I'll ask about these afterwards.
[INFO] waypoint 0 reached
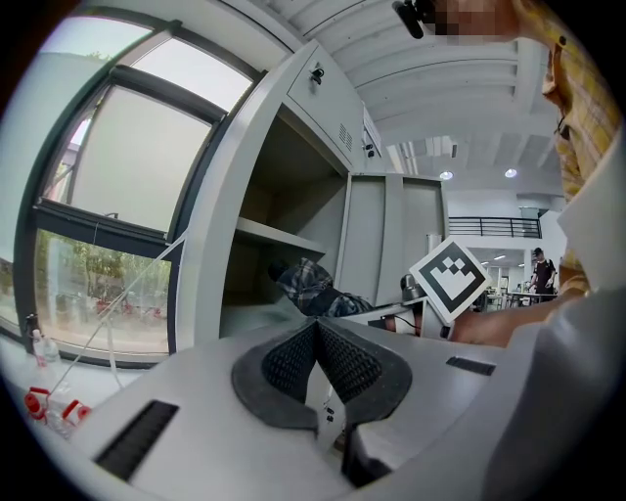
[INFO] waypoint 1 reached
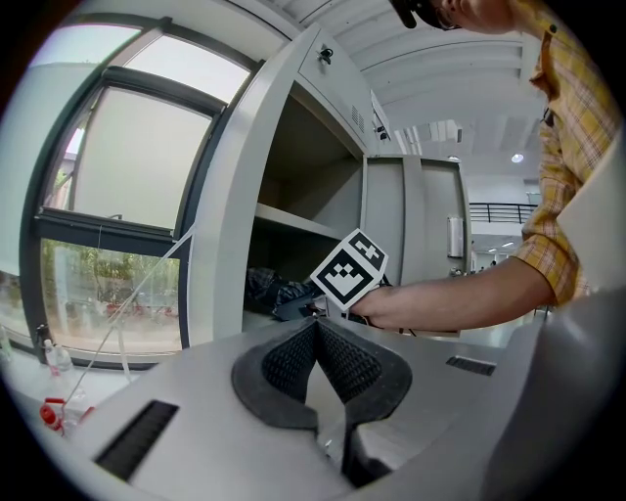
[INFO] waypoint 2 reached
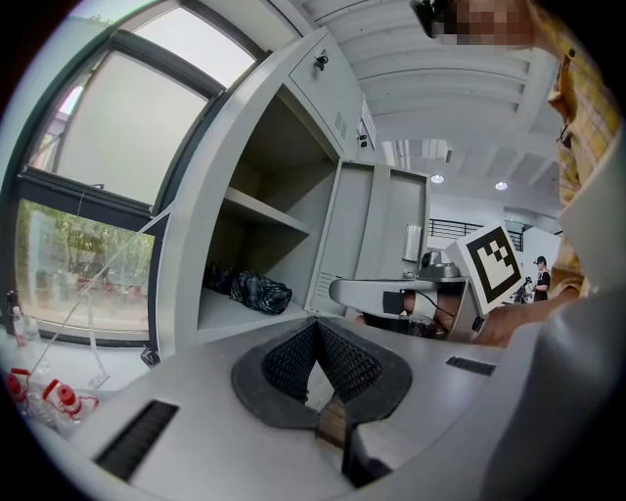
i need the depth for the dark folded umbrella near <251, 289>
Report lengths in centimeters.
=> I'd say 27.9 centimetres.
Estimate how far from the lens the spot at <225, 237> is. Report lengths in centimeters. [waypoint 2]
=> Approximately 55.4 centimetres.
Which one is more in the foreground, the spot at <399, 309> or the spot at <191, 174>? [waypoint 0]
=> The spot at <399, 309> is nearer the lens.
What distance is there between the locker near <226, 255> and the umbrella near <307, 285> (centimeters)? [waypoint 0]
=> Approximately 11.3 centimetres.
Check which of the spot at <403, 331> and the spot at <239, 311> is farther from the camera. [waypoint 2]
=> The more distant is the spot at <239, 311>.
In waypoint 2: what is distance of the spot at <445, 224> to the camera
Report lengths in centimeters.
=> It's about 497.4 centimetres away.
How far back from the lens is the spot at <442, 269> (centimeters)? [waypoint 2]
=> 11.1 centimetres.
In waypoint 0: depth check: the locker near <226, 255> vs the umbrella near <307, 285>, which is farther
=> The umbrella is farther.
